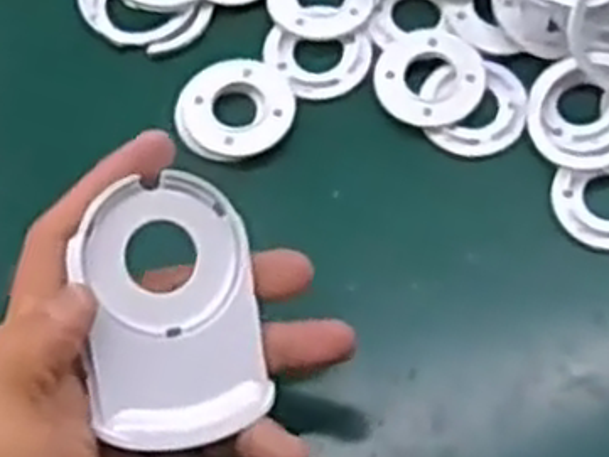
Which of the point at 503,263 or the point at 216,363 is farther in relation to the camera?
the point at 503,263

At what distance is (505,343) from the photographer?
416mm

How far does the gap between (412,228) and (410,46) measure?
0.079 metres

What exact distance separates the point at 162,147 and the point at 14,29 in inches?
6.13

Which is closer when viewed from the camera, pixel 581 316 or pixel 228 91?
pixel 581 316

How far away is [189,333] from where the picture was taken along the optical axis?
1.189 ft

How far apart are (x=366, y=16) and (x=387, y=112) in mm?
47

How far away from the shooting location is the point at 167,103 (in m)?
0.473

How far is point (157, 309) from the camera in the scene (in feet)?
1.180

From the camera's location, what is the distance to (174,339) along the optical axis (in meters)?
0.361

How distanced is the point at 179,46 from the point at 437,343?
0.559 ft

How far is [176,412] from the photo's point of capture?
1.178 ft

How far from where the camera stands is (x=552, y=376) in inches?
16.01

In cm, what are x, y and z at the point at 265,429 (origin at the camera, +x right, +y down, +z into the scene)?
(-1.2, 6.4, 35.5)

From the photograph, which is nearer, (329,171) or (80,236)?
(80,236)

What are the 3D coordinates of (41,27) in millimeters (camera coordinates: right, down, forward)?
(-111, -85, 486)

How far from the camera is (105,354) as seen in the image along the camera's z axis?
35.2 centimetres

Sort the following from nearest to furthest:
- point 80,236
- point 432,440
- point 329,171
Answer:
point 80,236 < point 432,440 < point 329,171

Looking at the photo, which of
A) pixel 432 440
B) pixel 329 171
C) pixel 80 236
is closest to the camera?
pixel 80 236

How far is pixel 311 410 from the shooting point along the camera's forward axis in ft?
1.349

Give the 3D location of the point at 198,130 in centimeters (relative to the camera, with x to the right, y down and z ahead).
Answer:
(-4.2, -3.9, 45.2)

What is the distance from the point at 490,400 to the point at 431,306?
44 millimetres

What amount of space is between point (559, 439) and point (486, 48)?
0.164 m
